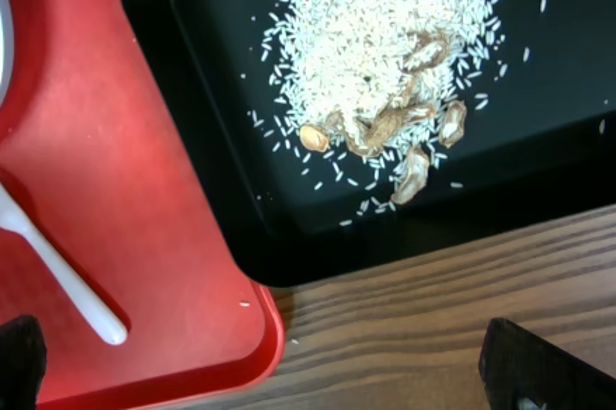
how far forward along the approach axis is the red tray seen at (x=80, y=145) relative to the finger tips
19.5 centimeters

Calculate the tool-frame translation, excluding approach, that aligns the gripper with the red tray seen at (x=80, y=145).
11.6 centimeters left and 3.2 centimeters down

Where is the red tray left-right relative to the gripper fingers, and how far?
11.6 centimeters left

